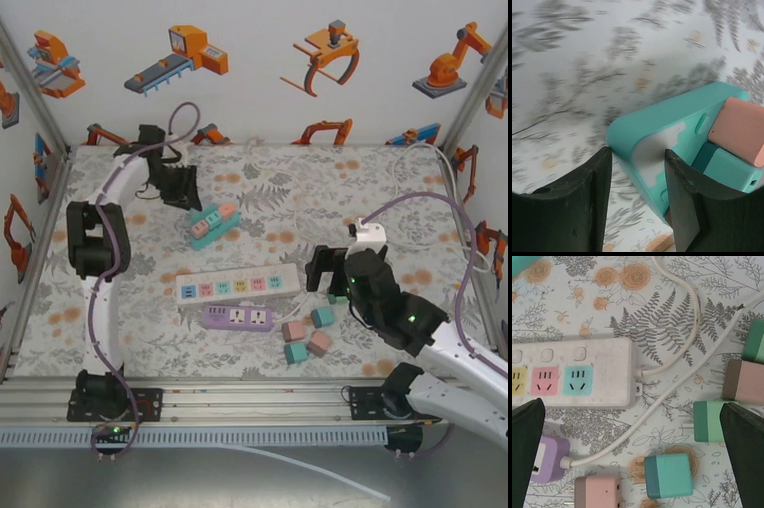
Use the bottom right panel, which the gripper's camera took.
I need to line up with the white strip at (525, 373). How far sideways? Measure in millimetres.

Left by 130 mm.

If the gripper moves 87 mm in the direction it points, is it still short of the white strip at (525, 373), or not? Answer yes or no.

Yes.

